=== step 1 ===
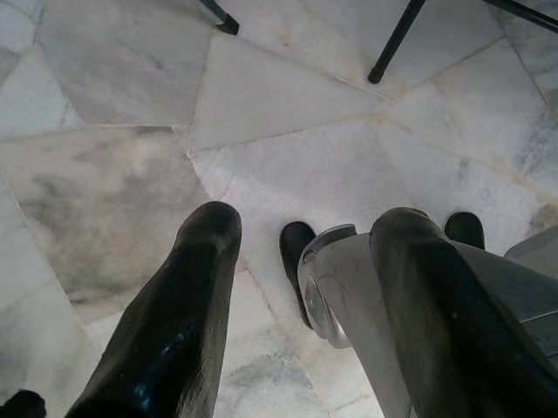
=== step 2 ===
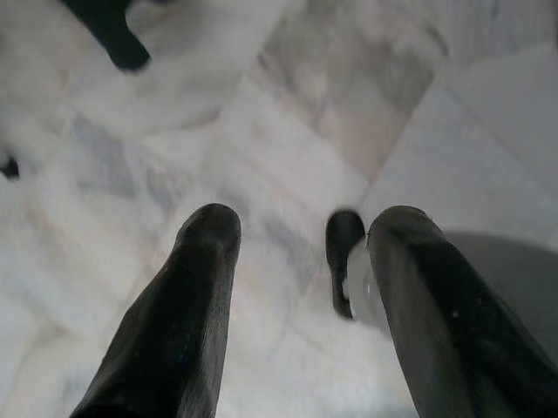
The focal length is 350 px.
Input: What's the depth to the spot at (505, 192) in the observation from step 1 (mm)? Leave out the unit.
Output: 608
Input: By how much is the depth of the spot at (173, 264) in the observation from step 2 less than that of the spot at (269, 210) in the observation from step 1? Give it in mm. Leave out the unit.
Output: 533
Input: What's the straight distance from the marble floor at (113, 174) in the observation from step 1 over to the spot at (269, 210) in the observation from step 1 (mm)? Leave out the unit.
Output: 274
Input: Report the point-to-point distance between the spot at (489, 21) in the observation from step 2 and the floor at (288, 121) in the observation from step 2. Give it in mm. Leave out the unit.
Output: 408
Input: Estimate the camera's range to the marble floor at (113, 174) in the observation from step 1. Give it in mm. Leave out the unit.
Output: 598
